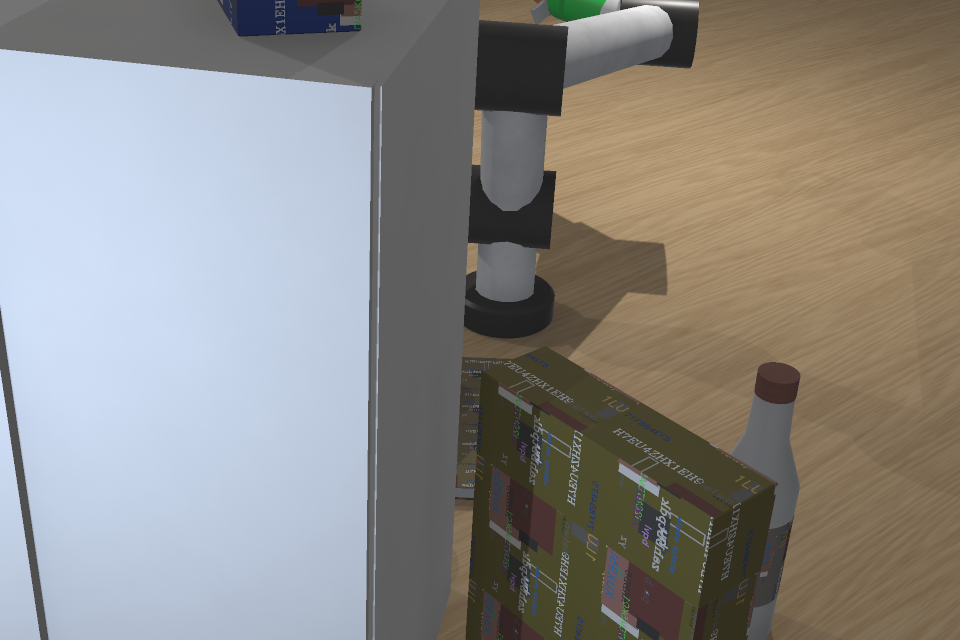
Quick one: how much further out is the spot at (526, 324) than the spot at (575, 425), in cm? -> 63.1 cm
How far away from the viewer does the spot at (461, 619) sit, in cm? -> 100.7 cm
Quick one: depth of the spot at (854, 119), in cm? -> 212.0 cm
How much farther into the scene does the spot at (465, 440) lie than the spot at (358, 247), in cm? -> 60.7 cm
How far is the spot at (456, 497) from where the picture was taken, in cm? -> 114.6 cm
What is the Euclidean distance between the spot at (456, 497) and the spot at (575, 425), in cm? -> 39.5 cm
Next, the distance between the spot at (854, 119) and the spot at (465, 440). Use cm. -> 120.0 cm
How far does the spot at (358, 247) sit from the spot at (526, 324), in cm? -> 81.3 cm
